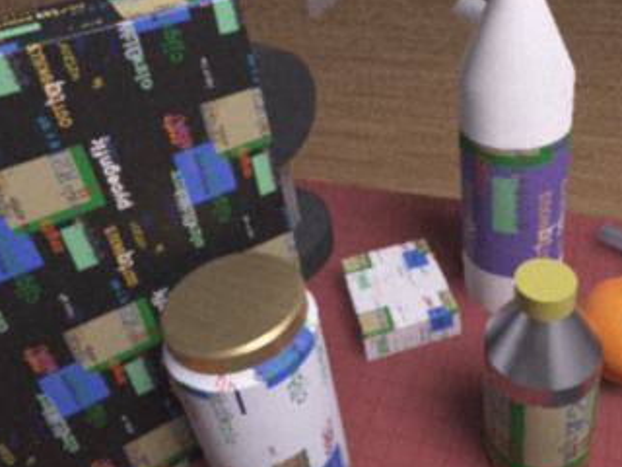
**Going by depth from the camera, is the bottle at pixel <514, 107> the nearer one relative to the point at <539, 337>?**
Nope

**Which of the point at <615, 320> and the box at pixel <34, 238> is at the front, depth-wise?**
The box at pixel <34, 238>

**From the camera's point of view, which is nearer: the point at <263, 360> or the point at <615, 261>?**
The point at <263, 360>

**Is the point at <578, 434> more distant from the camera than 20 centimetres?**
Yep

